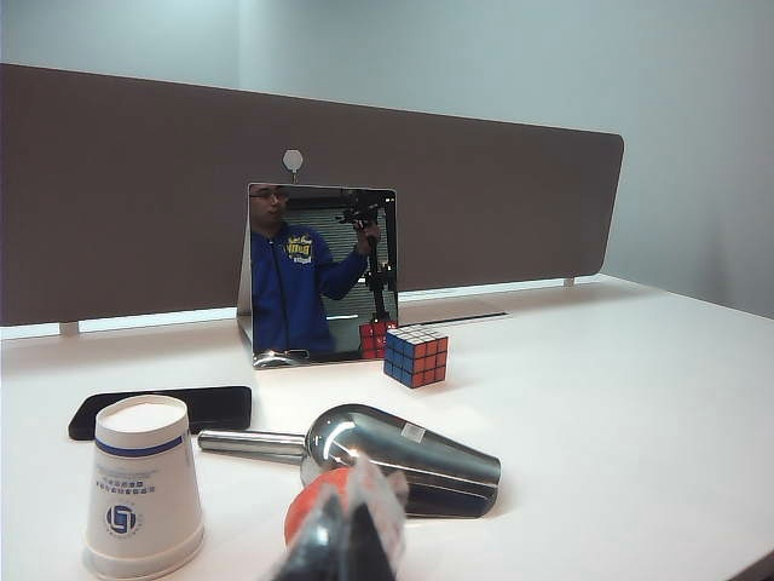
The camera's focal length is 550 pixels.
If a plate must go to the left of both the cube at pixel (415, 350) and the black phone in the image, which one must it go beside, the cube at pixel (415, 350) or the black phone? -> The black phone
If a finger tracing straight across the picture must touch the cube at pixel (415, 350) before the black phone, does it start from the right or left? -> Right
